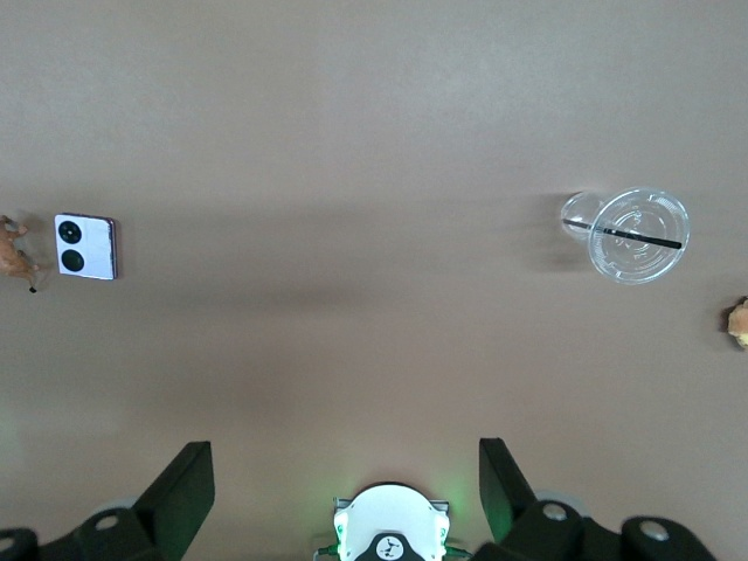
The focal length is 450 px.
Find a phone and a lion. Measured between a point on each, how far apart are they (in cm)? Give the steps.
Phone: pixel (87, 246), depth ≈ 60.9 cm
Lion: pixel (14, 250), depth ≈ 61.4 cm
Difference across the image ≈ 10.4 cm
Depth difference = 61.4 - 60.9 = 0.5 cm
Total distance = √(difference across the image² + depth difference²) = √(10.4² + 0.5²) = 10.4 cm
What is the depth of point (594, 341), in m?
0.634
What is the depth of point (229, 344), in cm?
66.1
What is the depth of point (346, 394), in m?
0.677
